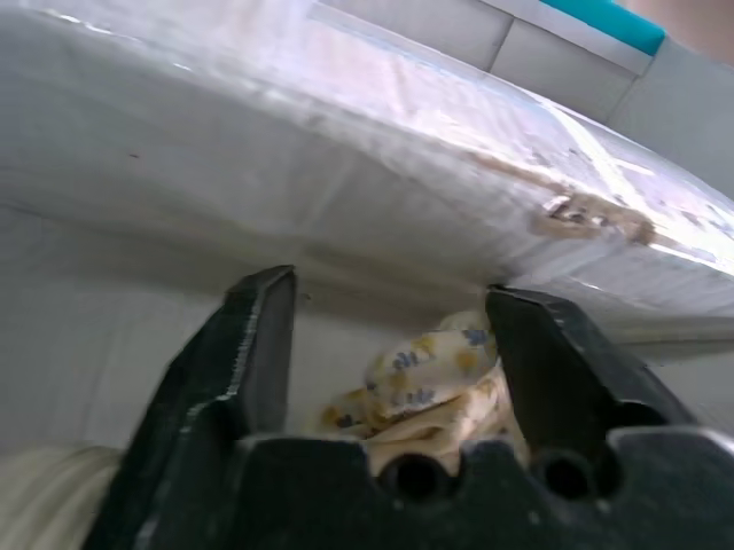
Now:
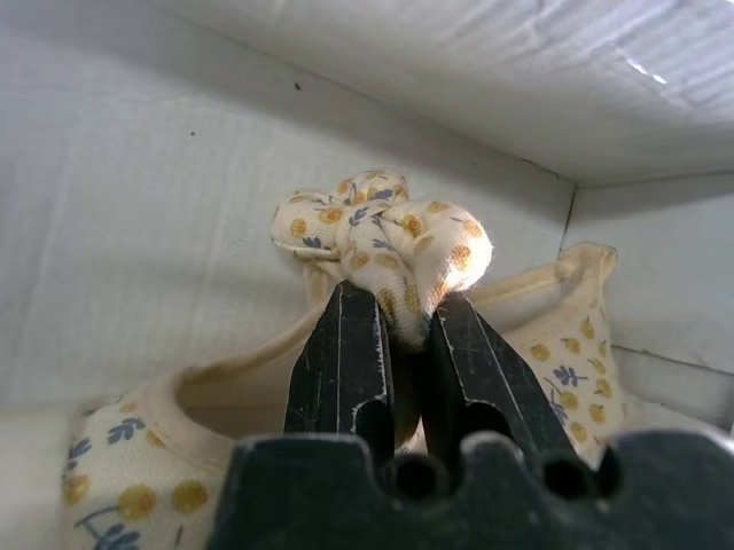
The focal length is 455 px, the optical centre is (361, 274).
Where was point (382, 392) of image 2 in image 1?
on the gripper
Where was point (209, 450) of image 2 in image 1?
out of view
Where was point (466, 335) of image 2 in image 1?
on the gripper
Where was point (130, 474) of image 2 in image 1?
out of view
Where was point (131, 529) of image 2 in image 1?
out of view
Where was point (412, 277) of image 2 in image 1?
out of view
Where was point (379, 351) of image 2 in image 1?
on the gripper
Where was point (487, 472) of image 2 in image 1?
on the gripper
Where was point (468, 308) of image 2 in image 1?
on the gripper
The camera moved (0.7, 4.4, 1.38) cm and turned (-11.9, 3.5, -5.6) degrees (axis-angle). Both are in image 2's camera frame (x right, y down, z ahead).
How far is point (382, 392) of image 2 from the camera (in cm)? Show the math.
Match in image 1: it moves with the camera, so can't triangulate
Estimated depth ≈ 6.4 cm
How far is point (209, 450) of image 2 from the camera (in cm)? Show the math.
Match in image 1: out of view, so can't triangulate
Estimated depth ≈ 8.4 cm
